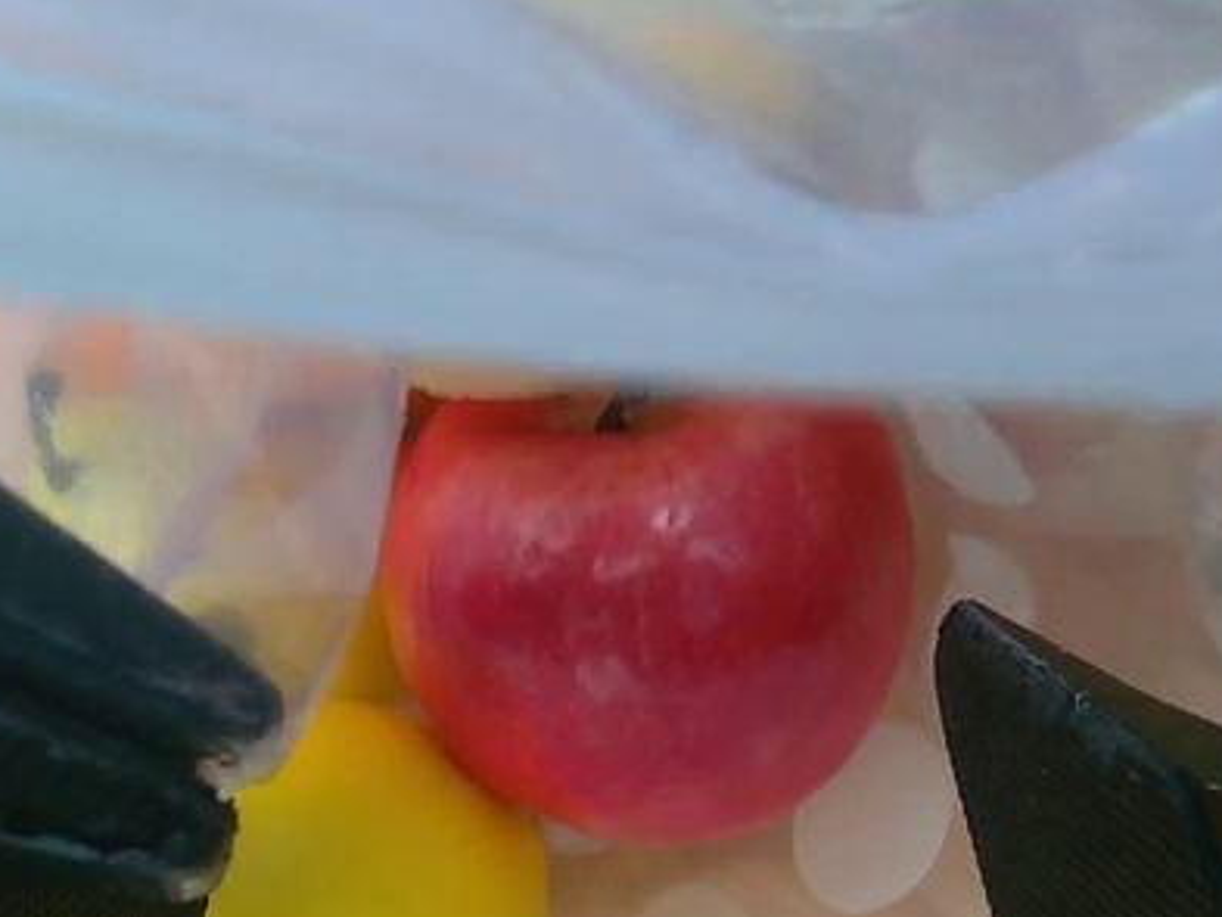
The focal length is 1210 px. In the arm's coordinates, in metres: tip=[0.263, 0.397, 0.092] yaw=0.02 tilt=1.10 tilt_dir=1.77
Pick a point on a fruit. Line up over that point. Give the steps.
Fruit: pixel (651, 617)
Spot straight below the gripper: (616, 654)
Error right in the image ≈ 0.005 m
Error up in the image ≈ 0.005 m
Image right, in the arm's axes = (cos(yaw), sin(yaw)) = (cos(0.02), sin(0.02)) = (1.000, 0.020)
Image up, in the arm's axes = (-sin(yaw), cos(yaw)) = (-0.020, 1.000)
Move = error right * image right + error up * image up = 0.005 * (1.000, 0.020) + 0.005 * (-0.020, 1.000) = (0.005, 0.005) m
New position = tip + move = (0.263, 0.397) + (0.005, 0.005) = (0.268, 0.402) m
Length of the move = sqrt(0.005^2 + 0.005^2) = 0.007 m
Lined up before moving (within 0.02 m)? 0.007 < 0.02, so yes
